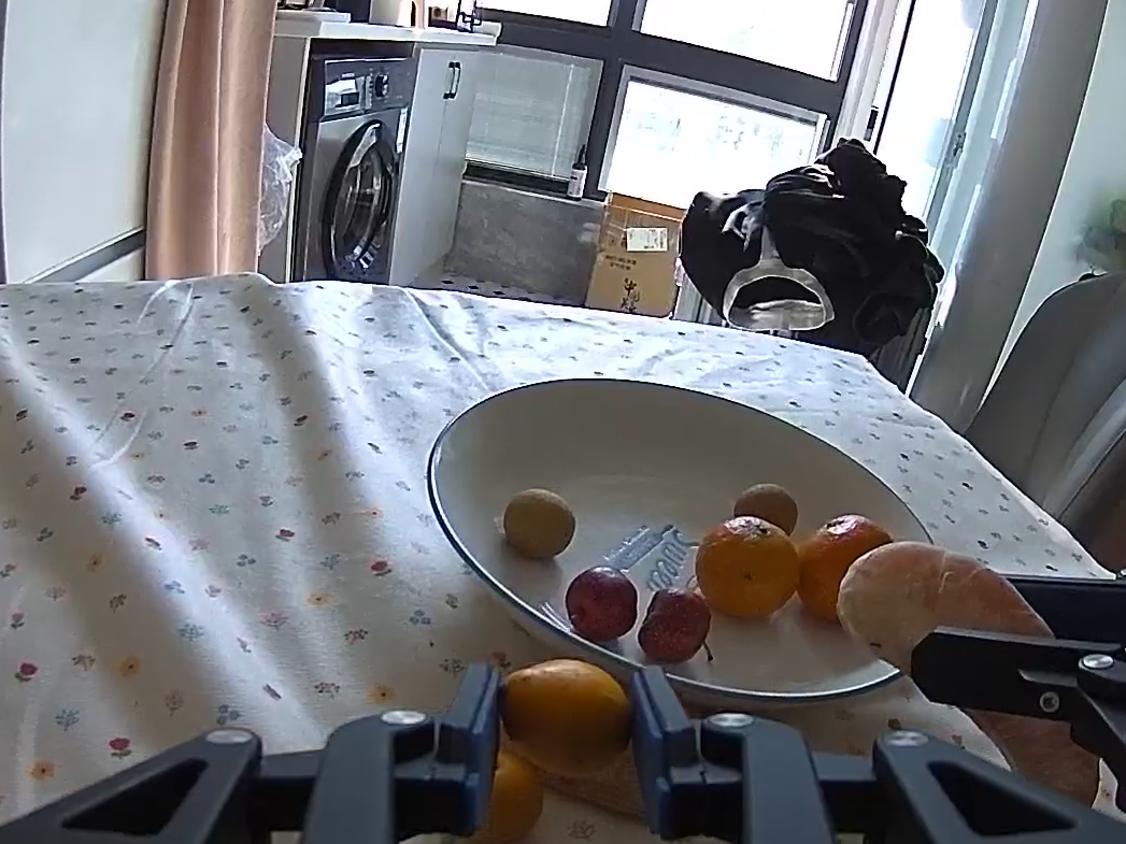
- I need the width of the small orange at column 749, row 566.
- 3.9 cm
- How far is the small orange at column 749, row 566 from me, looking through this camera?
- 29.1 cm
